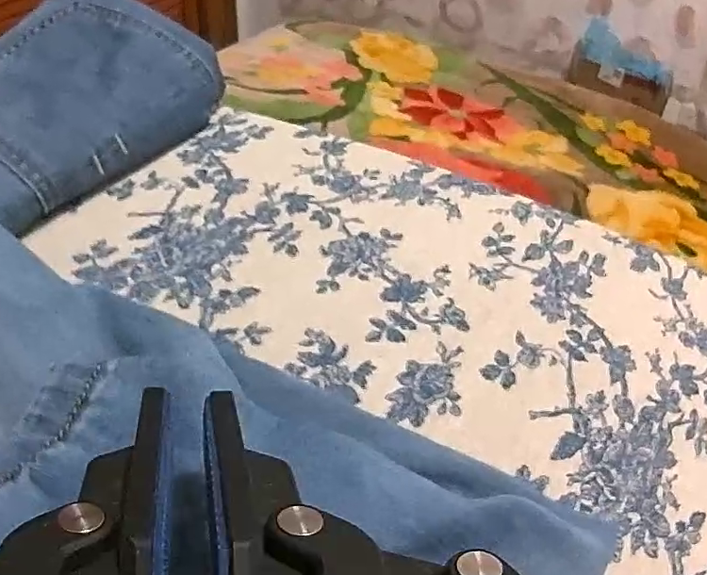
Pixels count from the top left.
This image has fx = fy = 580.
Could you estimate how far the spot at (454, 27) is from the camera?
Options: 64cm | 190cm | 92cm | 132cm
190cm

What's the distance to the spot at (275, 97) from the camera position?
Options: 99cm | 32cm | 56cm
99cm

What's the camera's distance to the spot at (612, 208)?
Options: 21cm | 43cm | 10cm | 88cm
88cm

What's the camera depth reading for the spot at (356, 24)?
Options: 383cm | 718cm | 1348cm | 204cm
204cm

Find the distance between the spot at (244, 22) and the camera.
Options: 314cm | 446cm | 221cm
221cm

